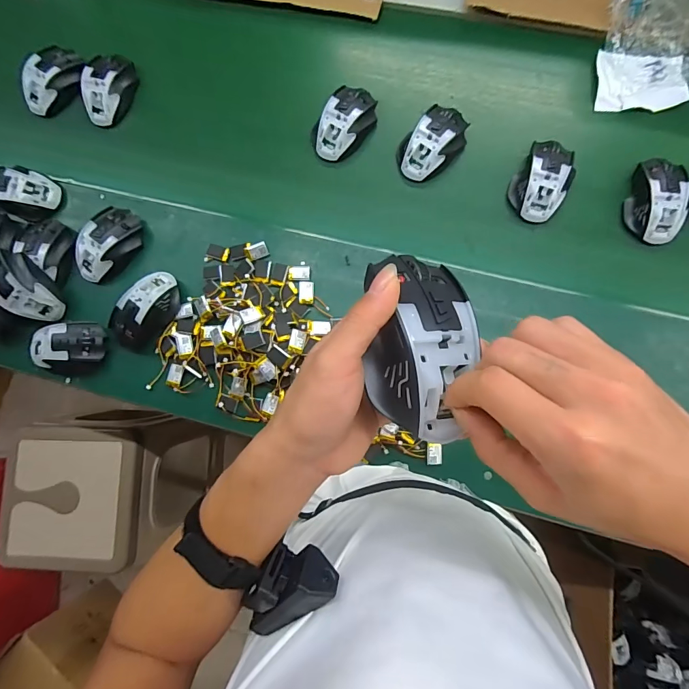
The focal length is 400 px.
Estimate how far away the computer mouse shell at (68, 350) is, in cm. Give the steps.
Edge pixels: (29, 349), (107, 349)
Actual size ≈ 11.3 cm
Apparent size = 107 − 29 = 78 px
Depth = focal length × actual size / apparent size = 400 × 11.3 / 78 = 57.9 cm
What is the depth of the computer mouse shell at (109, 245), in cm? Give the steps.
Edge pixels: (108, 207), (108, 282)
Actual size ≈ 11.0 cm
Apparent size = 282 − 207 = 75 px
Depth = focal length × actual size / apparent size = 400 × 11.0 / 75 = 58.7 cm
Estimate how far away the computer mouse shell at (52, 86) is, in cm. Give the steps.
Edge pixels: (52, 45), (52, 117)
Actual size ≈ 11.5 cm
Apparent size = 117 − 45 = 72 px
Depth = focal length × actual size / apparent size = 400 × 11.5 / 72 = 63.9 cm
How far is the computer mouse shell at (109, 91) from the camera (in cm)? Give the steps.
Edge pixels: (110, 54), (110, 128)
Actual size ≈ 11.6 cm
Apparent size = 128 − 54 = 74 px
Depth = focal length × actual size / apparent size = 400 × 11.6 / 74 = 62.7 cm
